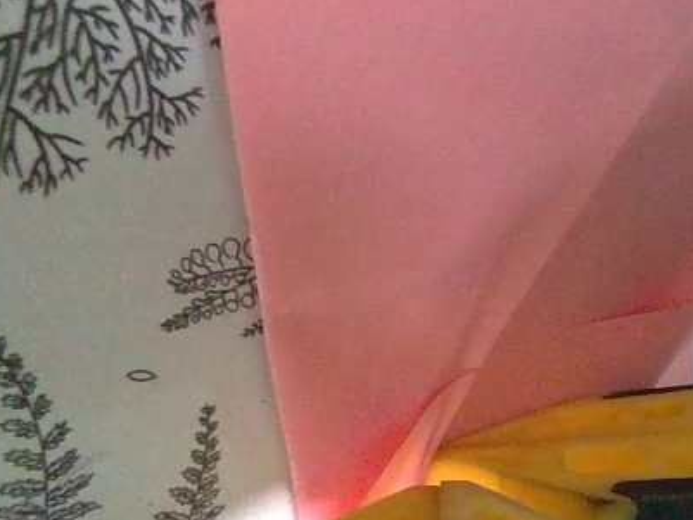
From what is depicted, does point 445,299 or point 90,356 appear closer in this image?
point 90,356

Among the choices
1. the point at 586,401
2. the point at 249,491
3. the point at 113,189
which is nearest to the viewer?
the point at 113,189

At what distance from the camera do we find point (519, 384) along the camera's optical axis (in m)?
0.117

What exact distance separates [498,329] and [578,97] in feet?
0.131

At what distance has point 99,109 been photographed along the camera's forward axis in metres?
0.075

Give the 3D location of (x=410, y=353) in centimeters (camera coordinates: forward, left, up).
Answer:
(10.3, -1.0, -1.4)

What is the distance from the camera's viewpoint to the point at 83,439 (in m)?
0.085

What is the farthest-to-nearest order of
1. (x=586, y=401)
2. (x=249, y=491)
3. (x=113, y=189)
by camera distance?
(x=586, y=401), (x=249, y=491), (x=113, y=189)

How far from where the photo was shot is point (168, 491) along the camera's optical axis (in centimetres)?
9.2

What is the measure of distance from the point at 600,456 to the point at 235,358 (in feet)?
0.178

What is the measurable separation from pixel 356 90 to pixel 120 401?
4.8cm

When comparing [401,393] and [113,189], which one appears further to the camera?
[401,393]

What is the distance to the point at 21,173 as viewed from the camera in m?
0.073

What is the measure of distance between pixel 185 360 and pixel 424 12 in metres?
0.054

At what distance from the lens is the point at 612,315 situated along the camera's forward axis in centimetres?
12.5

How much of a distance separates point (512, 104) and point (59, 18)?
0.198ft

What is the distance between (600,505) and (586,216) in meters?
0.052

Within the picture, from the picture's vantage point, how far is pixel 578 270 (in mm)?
117

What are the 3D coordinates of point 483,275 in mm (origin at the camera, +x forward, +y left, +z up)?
(106, -22, -2)

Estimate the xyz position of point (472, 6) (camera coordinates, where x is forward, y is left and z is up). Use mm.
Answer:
(91, -17, 35)

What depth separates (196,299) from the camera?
8.6 cm

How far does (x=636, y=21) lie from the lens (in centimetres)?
10.6

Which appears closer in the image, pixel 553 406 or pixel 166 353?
pixel 166 353
